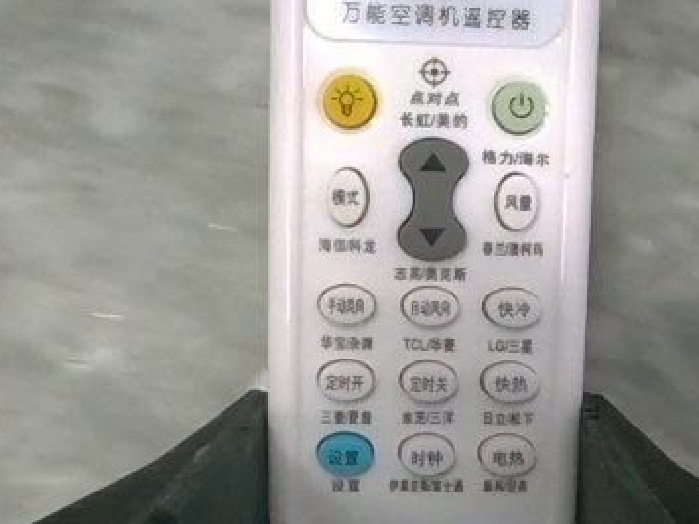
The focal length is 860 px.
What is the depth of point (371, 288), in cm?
13.1
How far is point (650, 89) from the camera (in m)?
0.150
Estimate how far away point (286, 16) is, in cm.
12.9
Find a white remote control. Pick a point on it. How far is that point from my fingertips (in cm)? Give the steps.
Where the fingertips would meet: pixel (425, 411), depth ≈ 14.9 cm
White remote control: pixel (432, 190), depth ≈ 13.0 cm
Forward = object depth - fingertip depth = 13.0 - 14.9 = -1.9 cm
Right of the fingertips ≈ 0.2 cm
Down from the fingertips ≈ -3.6 cm
Straight-line distance = √(forward² + right² + down²) = √((-1.9)² + 0.2² + (-3.6)²) = 4.1 cm
